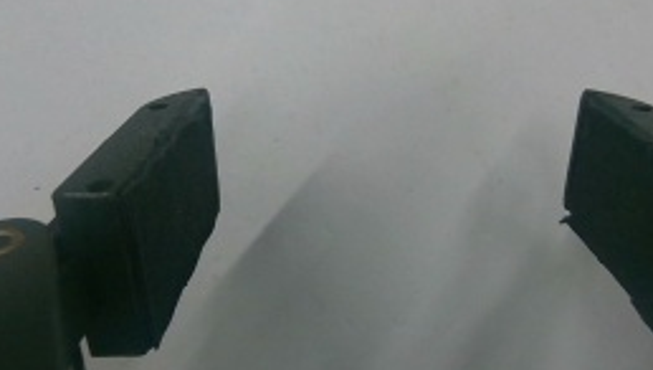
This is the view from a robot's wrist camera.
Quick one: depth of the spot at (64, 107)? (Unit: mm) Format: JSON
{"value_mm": 135}

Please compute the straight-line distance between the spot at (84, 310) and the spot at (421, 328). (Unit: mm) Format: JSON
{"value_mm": 59}

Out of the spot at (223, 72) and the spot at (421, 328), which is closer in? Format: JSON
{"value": "spot at (421, 328)"}

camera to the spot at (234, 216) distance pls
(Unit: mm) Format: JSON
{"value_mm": 119}

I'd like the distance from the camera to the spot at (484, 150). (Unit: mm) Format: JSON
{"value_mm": 119}

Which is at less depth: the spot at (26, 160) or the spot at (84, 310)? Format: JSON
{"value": "spot at (84, 310)"}

